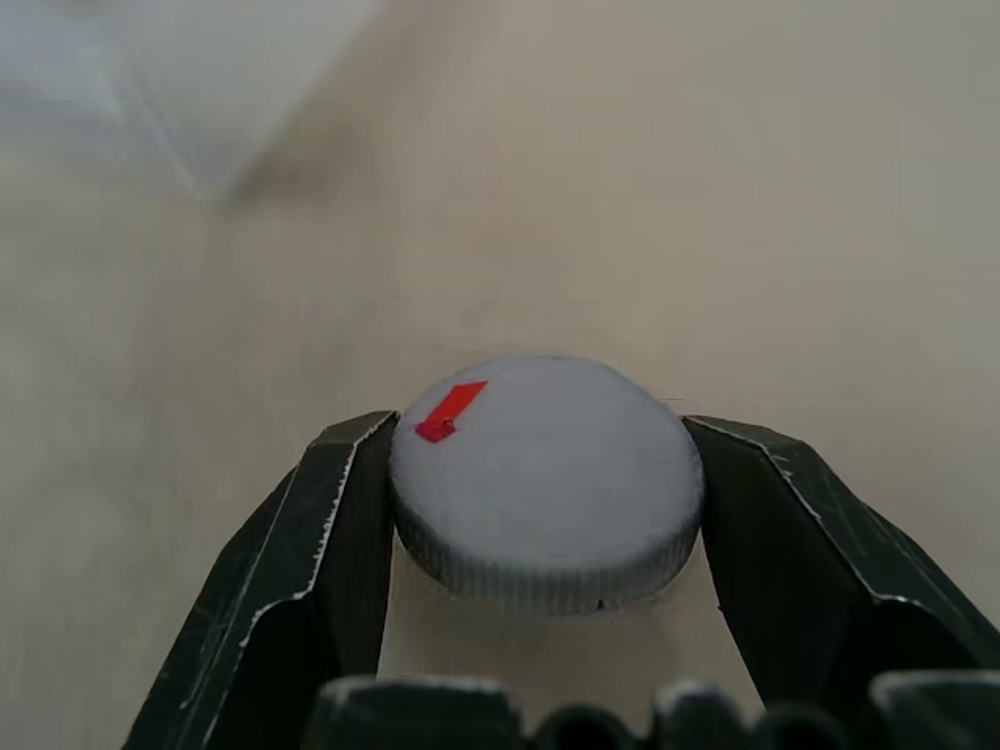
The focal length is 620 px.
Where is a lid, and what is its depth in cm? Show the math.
Pixel: (542, 477)
Endpoints: (392, 484), (703, 484)
Apparent span = 703 - 392 = 311 px
Actual span: about 4.4 cm
Distance = focal length * actual span / apparent span = 620 * 4.4 / 311 = 8.8 cm
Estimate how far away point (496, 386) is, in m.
0.097
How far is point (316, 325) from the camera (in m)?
0.130
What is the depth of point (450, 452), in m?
0.088
